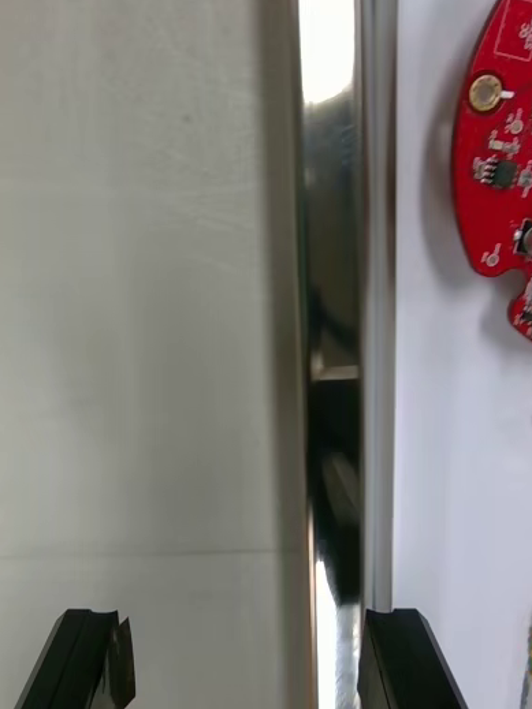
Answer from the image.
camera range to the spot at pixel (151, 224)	122mm.
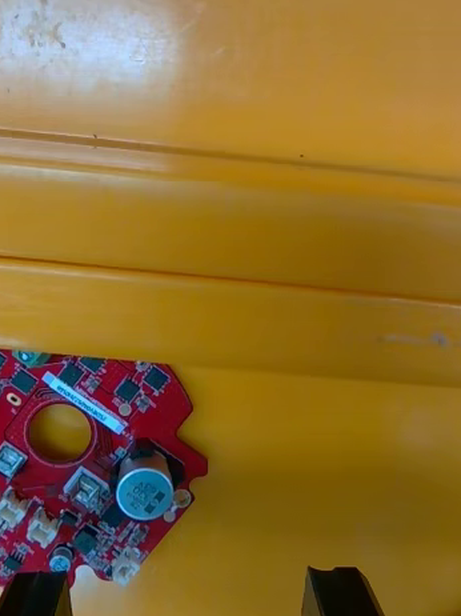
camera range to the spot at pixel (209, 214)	81mm.
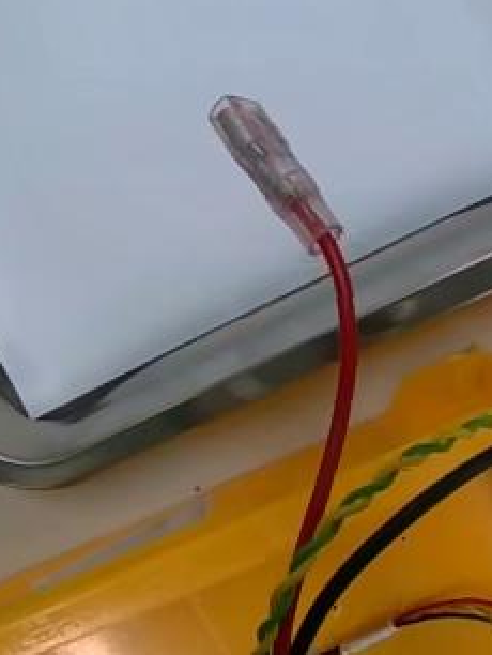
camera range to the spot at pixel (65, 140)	271mm.
